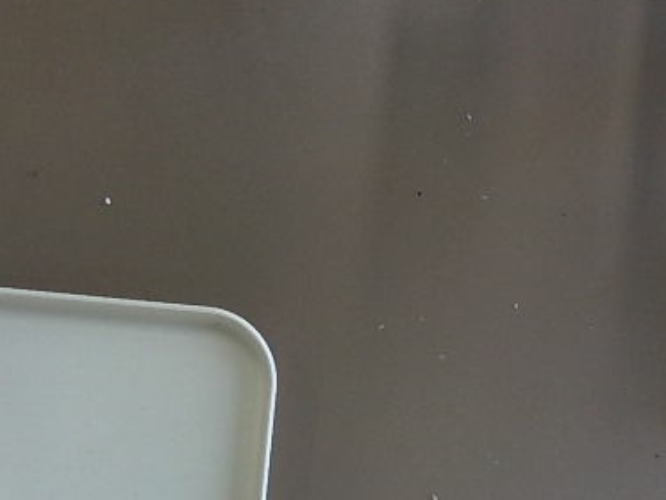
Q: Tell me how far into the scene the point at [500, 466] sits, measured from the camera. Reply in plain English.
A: The point at [500, 466] appears at a camera distance of 15.3 inches.
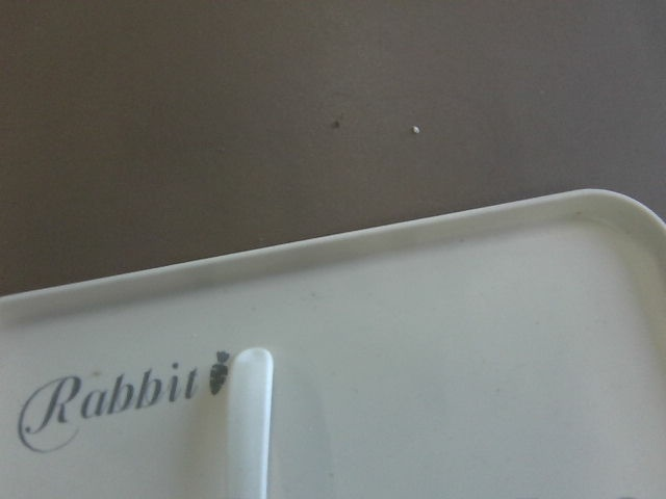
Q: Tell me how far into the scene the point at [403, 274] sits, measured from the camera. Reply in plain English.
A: The point at [403, 274] appears at a camera distance of 8.1 inches.
